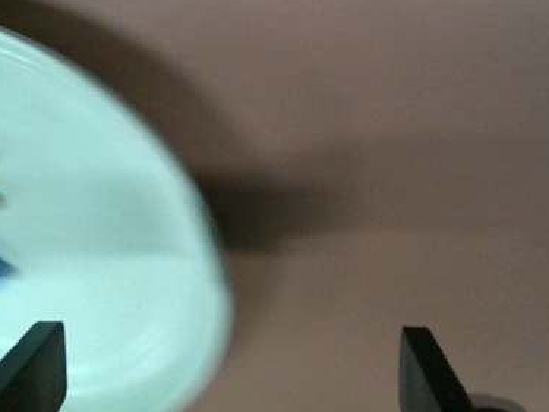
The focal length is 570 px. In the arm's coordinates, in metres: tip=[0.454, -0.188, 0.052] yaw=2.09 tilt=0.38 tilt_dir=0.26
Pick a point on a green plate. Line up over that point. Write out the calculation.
Green plate: at (97, 222)
Where the gripper would land: (257, 233)
Gap right in the picture ≈ -0.060 m
Gap up in the picture ≈ 0.006 m
Picture right, in the arm's axes = (cos(yaw), sin(yaw)) = (cos(2.09), sin(2.09)) = (-0.496, 0.868)
Picture up, in the arm's axes = (-sin(yaw), cos(yaw)) = (-0.868, -0.496)
Move = gap right × picture right + gap up × picture up = -0.060 × (-0.496, 0.868) + 0.006 × (-0.868, -0.496) = (0.025, -0.055) m
Target = tip + move = (0.454, -0.188) + (0.025, -0.055) = (0.479, -0.243) m
Distance to move = √(0.025² + (-0.055)²) = 0.060 m
Lined up before moving (within 0.02 m)? 0.060 ≥ 0.02, so no
